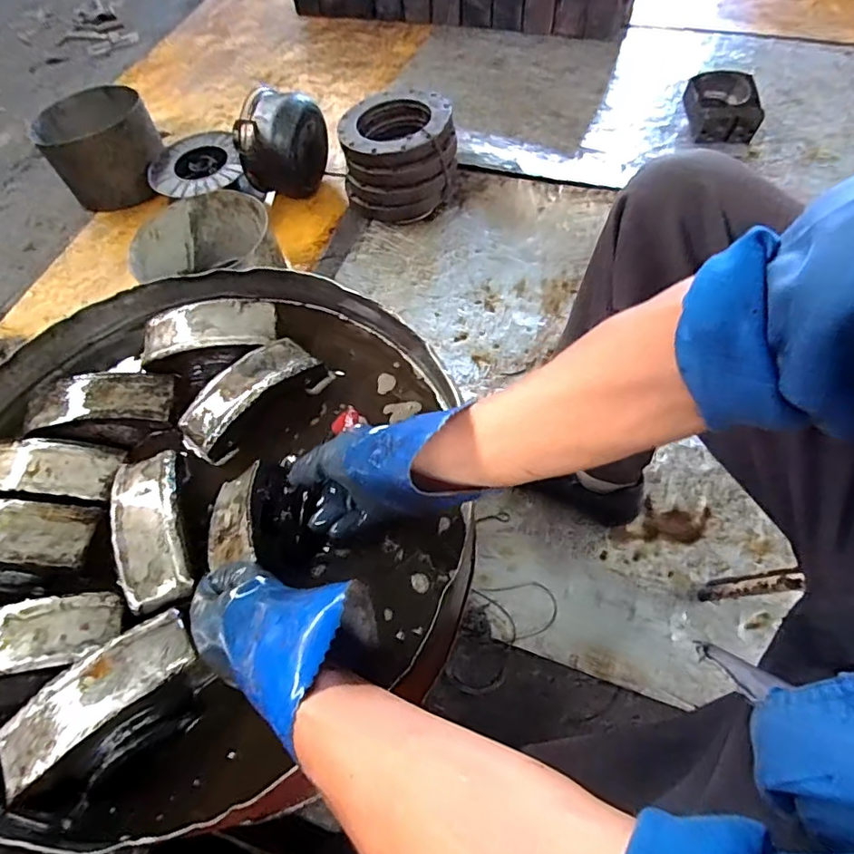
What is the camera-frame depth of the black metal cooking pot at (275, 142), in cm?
128.1
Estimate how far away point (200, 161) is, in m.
1.281
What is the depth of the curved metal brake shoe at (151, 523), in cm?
50.6
